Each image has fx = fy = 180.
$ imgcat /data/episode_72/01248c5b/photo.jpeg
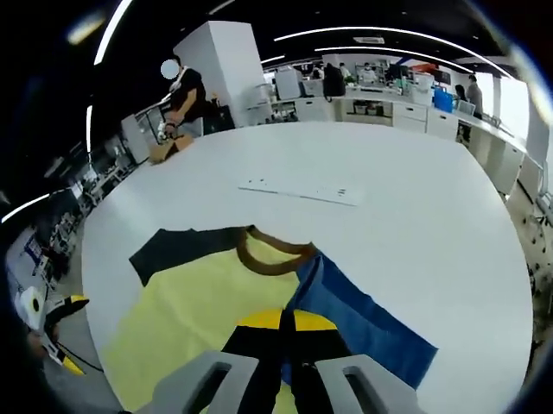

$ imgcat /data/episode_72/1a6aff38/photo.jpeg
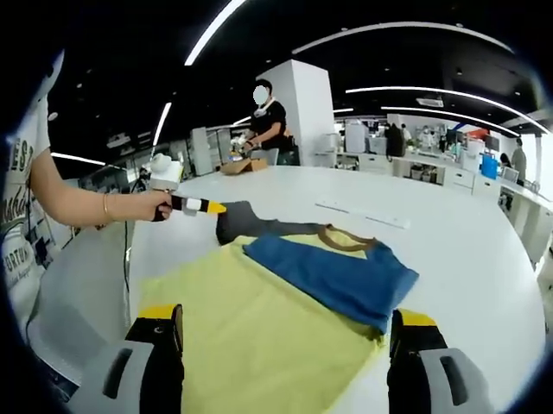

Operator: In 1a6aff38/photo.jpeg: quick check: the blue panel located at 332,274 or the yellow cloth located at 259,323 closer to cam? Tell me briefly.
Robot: Looks like the yellow cloth.
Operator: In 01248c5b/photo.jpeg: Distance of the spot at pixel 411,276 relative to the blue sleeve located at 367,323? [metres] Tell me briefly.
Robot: I'd say 0.095 m.
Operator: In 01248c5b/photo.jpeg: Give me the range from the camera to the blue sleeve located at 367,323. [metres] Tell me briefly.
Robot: Approximately 0.175 m.
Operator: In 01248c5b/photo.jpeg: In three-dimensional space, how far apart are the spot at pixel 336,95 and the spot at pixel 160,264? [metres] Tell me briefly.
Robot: roughly 2.250 m
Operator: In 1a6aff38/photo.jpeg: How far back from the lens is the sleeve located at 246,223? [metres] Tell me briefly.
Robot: About 0.446 m from the camera.
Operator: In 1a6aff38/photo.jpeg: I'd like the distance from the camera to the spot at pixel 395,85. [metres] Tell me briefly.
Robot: It's about 2.926 m away.
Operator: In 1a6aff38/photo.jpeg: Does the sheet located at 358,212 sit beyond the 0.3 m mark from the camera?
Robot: Yes
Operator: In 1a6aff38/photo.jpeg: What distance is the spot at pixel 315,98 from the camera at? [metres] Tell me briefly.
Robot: It's 2.512 m away.
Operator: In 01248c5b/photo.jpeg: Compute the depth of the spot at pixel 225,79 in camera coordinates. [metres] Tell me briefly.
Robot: It's roughly 1.922 m from the lens.
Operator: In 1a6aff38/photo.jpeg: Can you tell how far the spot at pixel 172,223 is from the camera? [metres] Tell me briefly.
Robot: About 0.581 m from the camera.
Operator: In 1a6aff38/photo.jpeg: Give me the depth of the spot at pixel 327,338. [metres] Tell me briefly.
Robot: Approximately 0.180 m.
